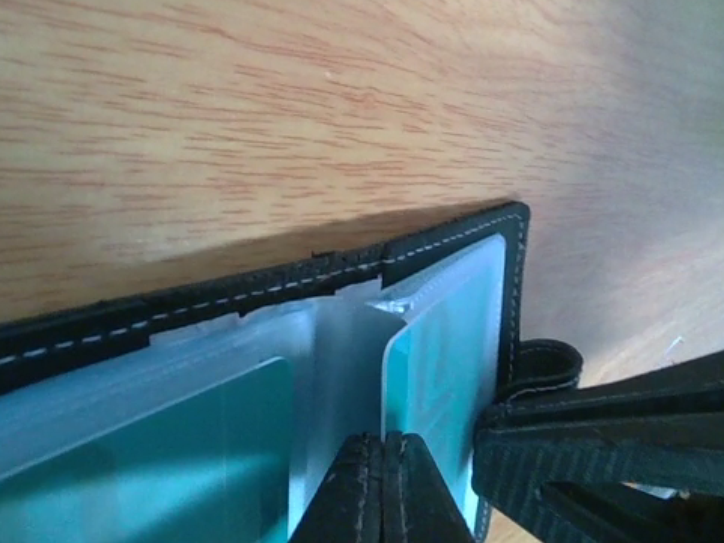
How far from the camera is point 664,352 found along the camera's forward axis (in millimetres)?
290

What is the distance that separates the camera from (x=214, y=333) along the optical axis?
80 mm

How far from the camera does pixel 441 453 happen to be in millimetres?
124

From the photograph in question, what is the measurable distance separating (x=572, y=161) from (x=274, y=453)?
0.117 meters

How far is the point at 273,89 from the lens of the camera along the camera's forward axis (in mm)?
84

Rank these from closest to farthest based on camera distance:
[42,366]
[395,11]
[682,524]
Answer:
[42,366] < [395,11] < [682,524]

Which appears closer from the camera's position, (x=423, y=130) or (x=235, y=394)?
(x=235, y=394)

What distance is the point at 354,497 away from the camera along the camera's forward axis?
0.238 feet

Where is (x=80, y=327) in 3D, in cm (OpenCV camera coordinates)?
(-3.2, 0.6, 6.9)

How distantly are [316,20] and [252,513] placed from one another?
0.073m

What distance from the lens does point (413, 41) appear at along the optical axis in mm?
102

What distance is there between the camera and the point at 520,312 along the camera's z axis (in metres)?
0.149

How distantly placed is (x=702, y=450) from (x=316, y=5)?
0.107 m

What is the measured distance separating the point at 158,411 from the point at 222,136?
0.121 ft

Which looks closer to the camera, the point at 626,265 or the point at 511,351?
the point at 511,351

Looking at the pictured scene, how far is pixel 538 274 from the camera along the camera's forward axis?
0.162 metres

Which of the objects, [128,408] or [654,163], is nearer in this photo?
[128,408]

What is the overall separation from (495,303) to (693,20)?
0.478 ft

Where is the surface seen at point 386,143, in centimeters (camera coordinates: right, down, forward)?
(0.4, -2.3, 10.4)

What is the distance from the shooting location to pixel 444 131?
4.55 inches

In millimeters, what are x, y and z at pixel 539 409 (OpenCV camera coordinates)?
(42, 33, 140)

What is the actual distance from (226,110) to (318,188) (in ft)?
0.069

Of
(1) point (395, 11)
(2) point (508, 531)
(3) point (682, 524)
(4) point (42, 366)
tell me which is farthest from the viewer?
(2) point (508, 531)
